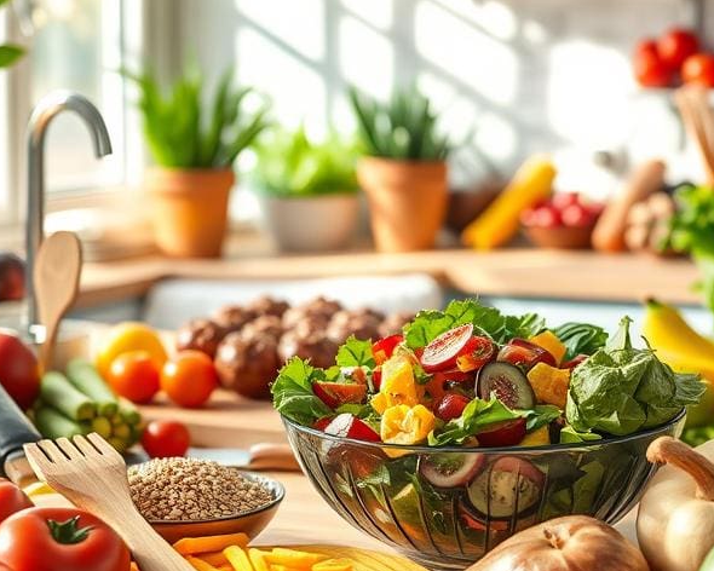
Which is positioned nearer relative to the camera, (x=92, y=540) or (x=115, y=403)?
(x=92, y=540)

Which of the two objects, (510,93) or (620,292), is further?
(510,93)

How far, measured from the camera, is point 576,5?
4592mm

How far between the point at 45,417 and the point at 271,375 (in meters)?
0.41

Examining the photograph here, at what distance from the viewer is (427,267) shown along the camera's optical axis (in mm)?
4075

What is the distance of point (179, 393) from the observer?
2.25 meters

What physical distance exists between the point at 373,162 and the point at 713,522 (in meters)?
3.17

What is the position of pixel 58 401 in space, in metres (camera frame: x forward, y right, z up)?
(2.03, -0.38, -0.15)

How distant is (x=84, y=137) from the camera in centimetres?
457

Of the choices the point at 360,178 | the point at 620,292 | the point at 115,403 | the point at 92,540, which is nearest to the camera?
the point at 92,540

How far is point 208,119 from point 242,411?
2866mm

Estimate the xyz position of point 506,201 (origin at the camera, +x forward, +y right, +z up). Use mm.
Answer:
(4451, 427, 240)

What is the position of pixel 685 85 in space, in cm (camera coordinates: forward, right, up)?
(432, 92, 56)

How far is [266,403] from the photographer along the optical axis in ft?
7.58

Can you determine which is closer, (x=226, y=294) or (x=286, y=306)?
(x=286, y=306)

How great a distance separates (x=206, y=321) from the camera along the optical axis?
2.40 metres

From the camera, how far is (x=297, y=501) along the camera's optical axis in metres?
1.73

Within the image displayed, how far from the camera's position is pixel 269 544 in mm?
1520

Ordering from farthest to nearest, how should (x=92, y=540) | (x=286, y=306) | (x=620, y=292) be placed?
(x=620, y=292), (x=286, y=306), (x=92, y=540)

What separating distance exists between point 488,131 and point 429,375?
3.46m

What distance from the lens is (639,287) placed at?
373 centimetres

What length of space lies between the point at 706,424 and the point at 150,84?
256 centimetres

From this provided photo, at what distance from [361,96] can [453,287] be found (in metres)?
0.79
